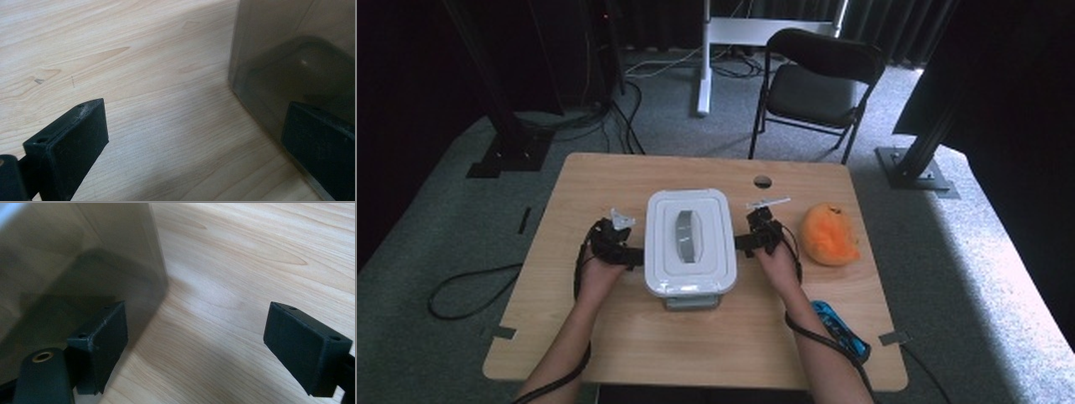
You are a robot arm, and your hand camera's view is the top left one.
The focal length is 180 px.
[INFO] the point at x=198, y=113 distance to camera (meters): 0.153
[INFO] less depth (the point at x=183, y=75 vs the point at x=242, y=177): point at x=242, y=177
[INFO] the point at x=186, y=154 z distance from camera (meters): 0.137
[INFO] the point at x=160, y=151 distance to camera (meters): 0.138
